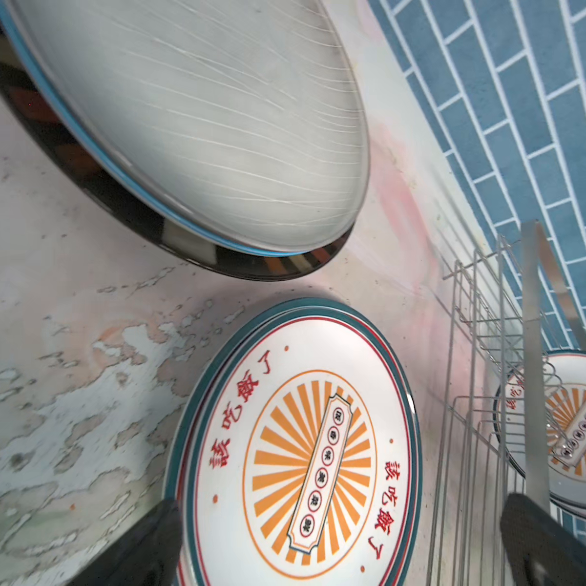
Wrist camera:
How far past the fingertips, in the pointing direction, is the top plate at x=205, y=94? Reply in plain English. Counting only the direction the gripper points, the top plate at x=205, y=94 is ahead of the jaw tips by 138mm.
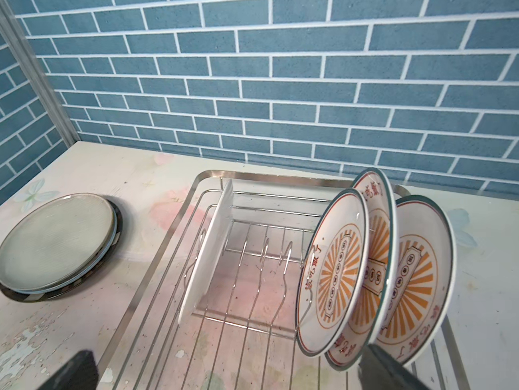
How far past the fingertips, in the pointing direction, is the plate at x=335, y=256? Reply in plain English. Counting only the direction the gripper points, the plate at x=335, y=256 is ahead of the jaw tips by 194mm.
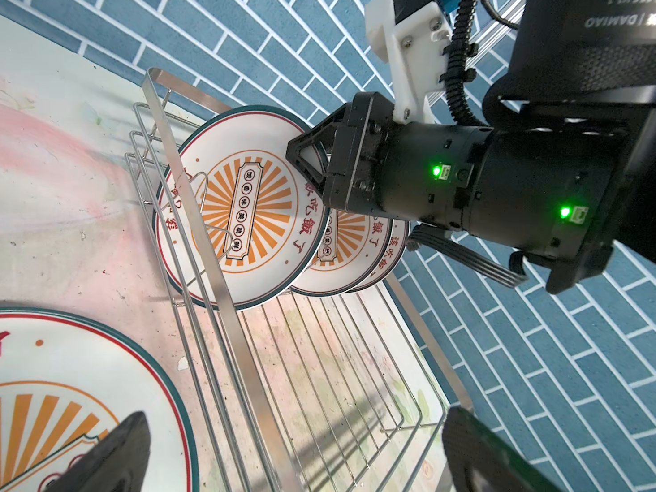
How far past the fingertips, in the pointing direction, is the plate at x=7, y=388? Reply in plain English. Counting only the direction the gripper points, the plate at x=7, y=388 is ahead of the jaw tips by 62mm.
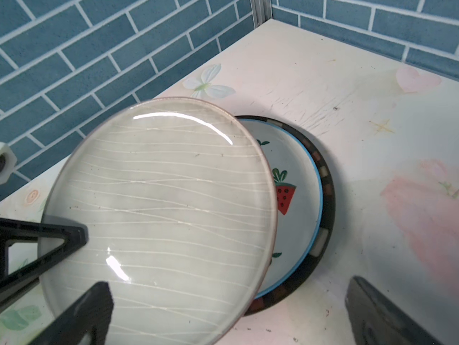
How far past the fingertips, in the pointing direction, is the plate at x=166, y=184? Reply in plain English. Counting only the direction the gripper points, the plate at x=166, y=184 is ahead of the jaw tips by 119mm.
